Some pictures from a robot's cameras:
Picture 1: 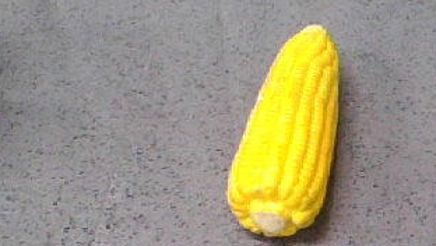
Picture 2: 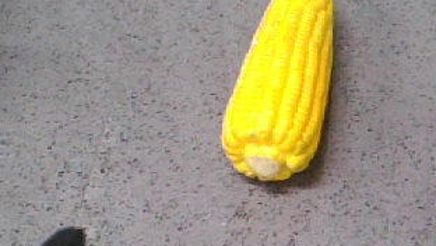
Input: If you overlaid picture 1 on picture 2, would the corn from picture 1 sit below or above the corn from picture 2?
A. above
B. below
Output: B
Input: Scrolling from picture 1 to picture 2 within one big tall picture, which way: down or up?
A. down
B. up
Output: A
